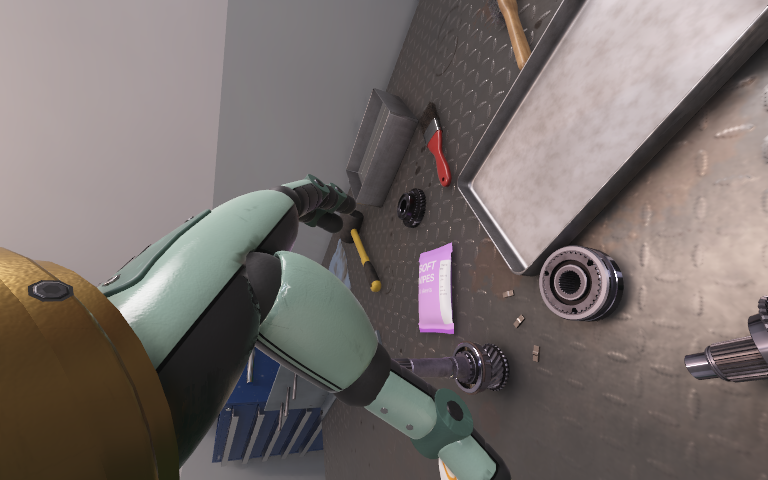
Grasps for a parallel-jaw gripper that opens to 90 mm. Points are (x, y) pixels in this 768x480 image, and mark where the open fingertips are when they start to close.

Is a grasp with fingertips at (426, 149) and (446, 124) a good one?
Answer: Yes

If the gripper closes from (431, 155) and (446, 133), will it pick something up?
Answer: Yes

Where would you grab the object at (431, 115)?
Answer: [[427, 152], [446, 130]]

